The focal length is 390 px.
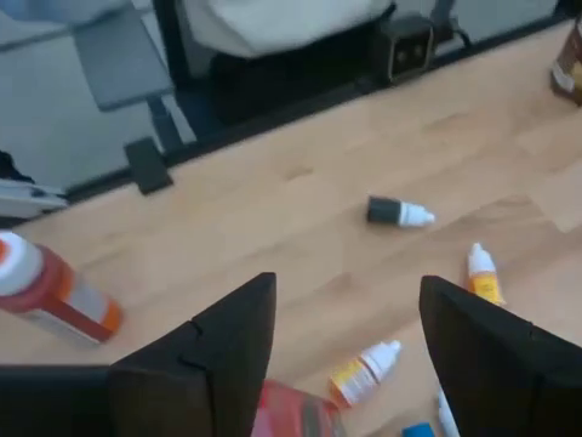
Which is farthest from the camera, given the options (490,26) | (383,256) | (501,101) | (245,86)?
(245,86)

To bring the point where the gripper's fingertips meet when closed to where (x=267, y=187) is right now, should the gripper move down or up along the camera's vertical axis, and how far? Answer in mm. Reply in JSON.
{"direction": "up", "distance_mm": 44}

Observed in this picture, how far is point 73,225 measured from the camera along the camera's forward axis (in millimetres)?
313

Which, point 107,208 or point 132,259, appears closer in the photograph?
point 132,259

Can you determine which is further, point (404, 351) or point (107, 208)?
point (107, 208)

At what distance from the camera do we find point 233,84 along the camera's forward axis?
28.93 inches

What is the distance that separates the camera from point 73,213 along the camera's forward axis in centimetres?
32.0

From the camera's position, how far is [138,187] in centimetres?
32.2

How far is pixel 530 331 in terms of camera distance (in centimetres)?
6.8

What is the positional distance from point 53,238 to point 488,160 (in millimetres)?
348

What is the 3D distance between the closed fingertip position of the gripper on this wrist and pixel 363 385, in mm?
149

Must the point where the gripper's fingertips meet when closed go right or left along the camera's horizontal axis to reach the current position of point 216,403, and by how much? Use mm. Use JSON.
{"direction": "left", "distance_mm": 30}

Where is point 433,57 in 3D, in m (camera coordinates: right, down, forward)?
(0.138, -0.156, 0.371)

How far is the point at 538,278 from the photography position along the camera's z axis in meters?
0.26

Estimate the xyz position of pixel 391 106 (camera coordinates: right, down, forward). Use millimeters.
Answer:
(93, -104, 359)

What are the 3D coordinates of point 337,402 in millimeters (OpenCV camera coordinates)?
(28, 108, 228)

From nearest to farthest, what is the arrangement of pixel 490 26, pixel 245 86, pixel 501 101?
pixel 501 101
pixel 490 26
pixel 245 86

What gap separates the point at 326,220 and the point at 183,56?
58.8 centimetres

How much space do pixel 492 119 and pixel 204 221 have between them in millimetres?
266

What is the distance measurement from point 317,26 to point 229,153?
15.86 inches

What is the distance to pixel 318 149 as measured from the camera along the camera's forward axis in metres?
0.34

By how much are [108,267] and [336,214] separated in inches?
6.69

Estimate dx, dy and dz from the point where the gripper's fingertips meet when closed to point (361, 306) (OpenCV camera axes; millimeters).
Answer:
(29, 39, 151)

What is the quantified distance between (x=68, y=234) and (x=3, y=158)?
257 millimetres

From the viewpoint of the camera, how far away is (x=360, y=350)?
0.24 metres

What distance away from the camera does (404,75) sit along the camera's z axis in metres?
0.36

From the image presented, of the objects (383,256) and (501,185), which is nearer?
(383,256)
